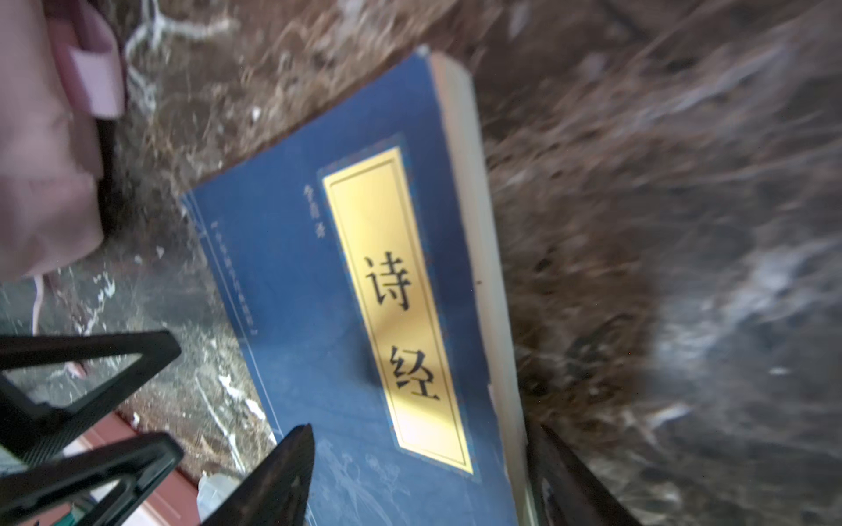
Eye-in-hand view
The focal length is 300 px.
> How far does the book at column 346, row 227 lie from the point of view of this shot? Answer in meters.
0.091 m
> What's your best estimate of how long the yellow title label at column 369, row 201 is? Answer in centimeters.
9.2 cm
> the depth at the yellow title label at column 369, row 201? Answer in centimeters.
8.4 cm
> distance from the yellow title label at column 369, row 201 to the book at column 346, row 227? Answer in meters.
0.012 m
